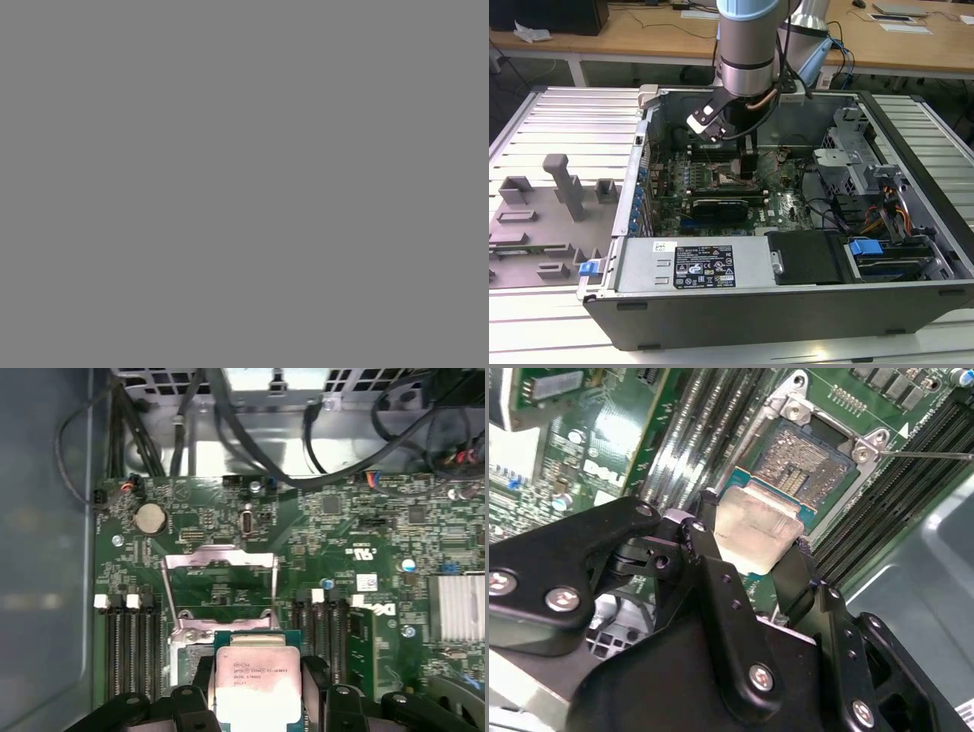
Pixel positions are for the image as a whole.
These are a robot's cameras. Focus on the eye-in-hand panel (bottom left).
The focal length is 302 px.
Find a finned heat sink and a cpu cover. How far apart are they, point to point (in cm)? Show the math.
Finned heat sink: at (459, 606), depth ≈ 18.9 cm
Cpu cover: at (219, 556), depth ≈ 20.2 cm
Offset in the image plane ≈ 15.6 cm
Depth offset = 20.2 − 18.9 = 1.3 cm
Total distance = √(offset in the image plane² + depth offset²) = √(15.6² + 1.3²) = 15.7 cm
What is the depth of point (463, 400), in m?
0.154
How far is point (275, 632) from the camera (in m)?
0.164
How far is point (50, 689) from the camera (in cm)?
16.2
